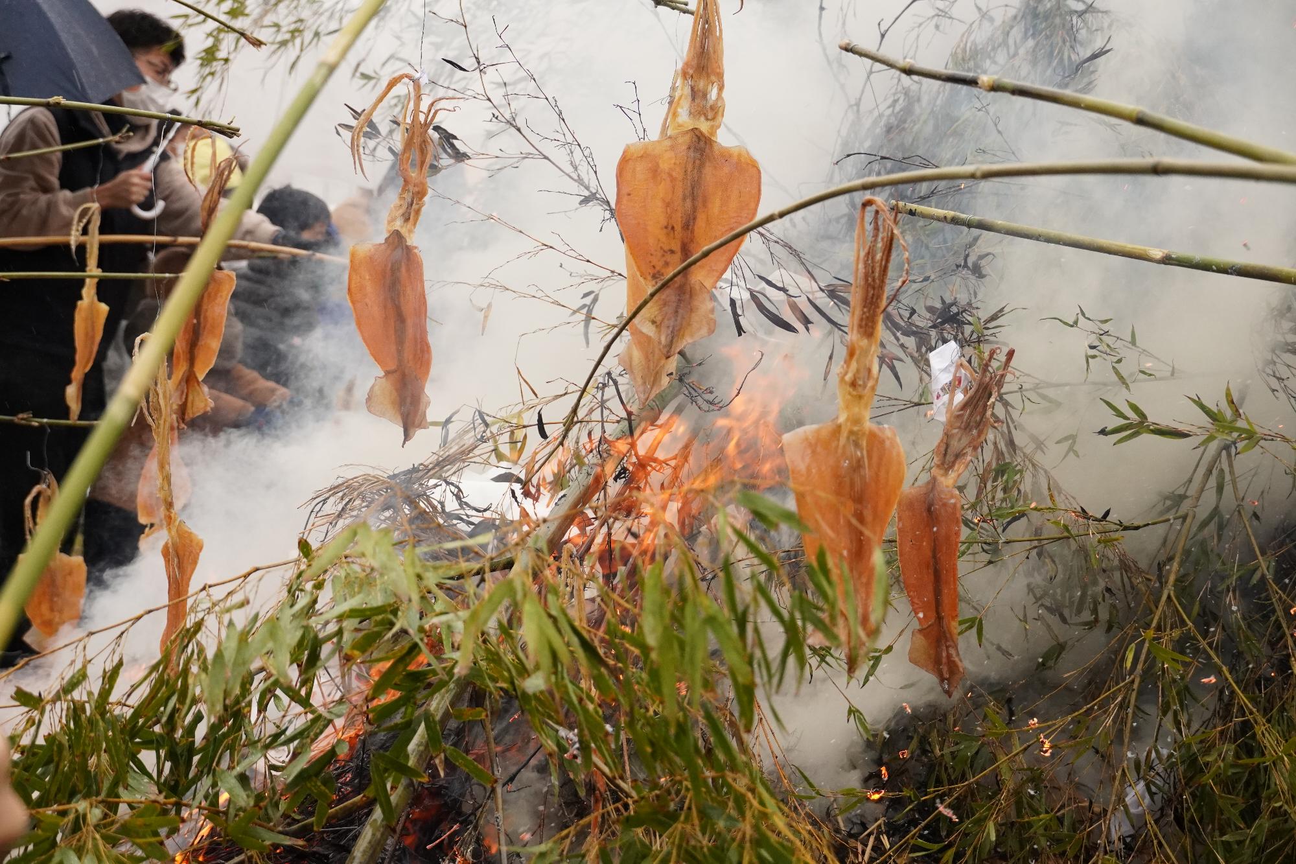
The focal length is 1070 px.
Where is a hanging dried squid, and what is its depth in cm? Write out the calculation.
Pixel: (853, 444)
Edge pixels: (849, 662), (872, 199)
Span in pixels = sqrt((872 - 849)^2 + (662 - 199)^2) = 464 px
Physical span ≈ 41.0 cm
Distance = focal length * physical span / span in pixels = 1070 * 41.0 / 464 = 94.5 cm
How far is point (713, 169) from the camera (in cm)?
103.1
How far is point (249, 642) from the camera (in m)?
0.921
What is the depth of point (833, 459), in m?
0.951
